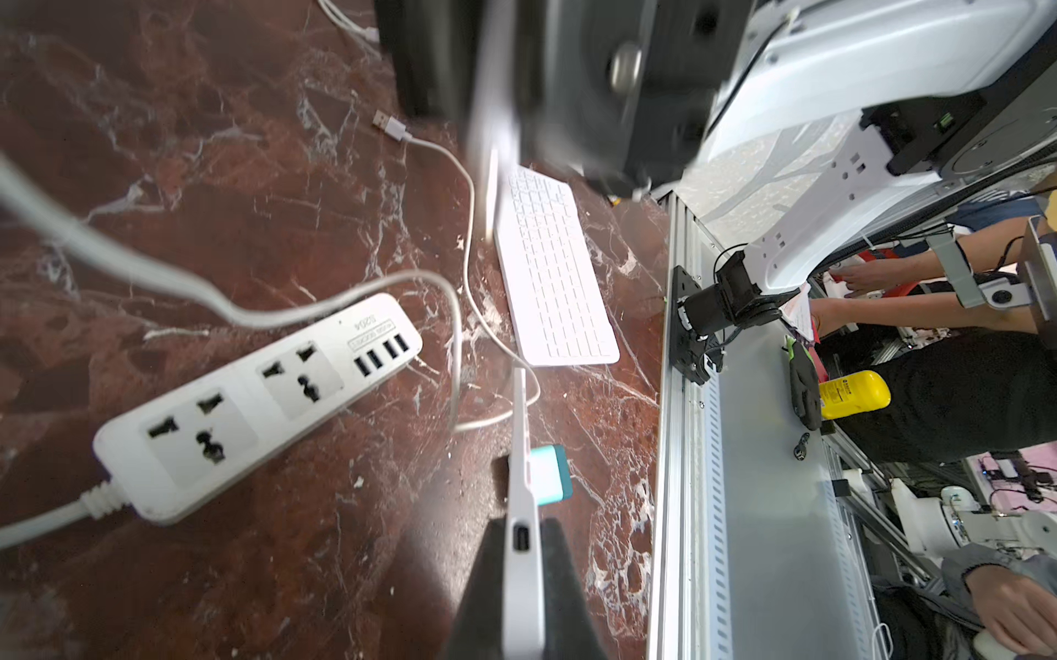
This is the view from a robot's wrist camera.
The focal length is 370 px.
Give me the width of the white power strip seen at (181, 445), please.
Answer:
5.0 cm
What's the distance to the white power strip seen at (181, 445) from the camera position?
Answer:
17.3 cm
